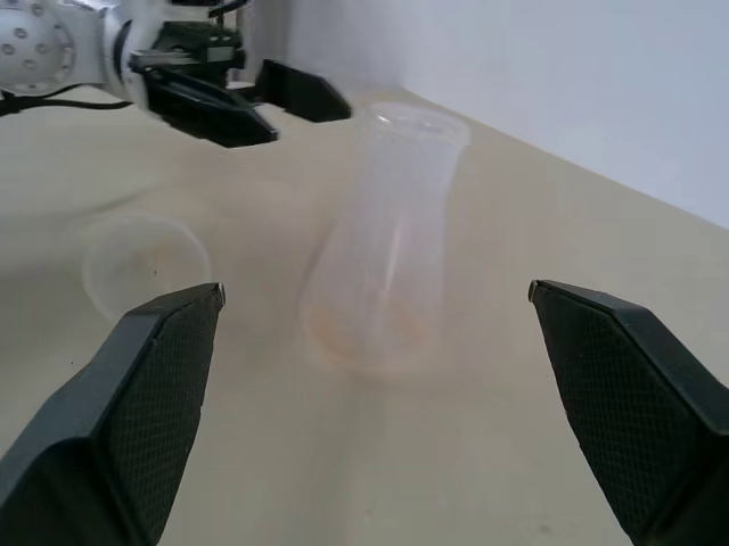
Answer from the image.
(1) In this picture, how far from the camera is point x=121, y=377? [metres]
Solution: 0.061 metres.
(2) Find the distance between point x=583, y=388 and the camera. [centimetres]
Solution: 8.0 centimetres.
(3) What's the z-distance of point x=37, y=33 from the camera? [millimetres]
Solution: 245 millimetres.
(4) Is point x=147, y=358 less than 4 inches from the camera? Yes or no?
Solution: Yes.
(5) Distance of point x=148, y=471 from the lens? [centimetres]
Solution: 6.4 centimetres.
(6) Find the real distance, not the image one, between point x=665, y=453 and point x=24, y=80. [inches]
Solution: 13.0 inches.
